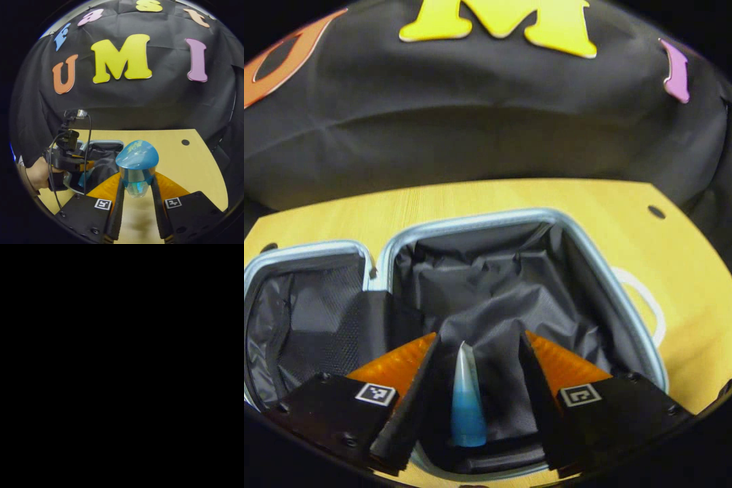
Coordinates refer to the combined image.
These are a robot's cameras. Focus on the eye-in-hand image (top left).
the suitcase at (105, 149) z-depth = 57.7 centimeters
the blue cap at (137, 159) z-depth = 8.6 centimeters
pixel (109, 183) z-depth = 10.1 centimeters
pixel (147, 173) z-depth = 8.7 centimeters
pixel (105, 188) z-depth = 9.0 centimeters
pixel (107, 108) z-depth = 76.6 centimeters
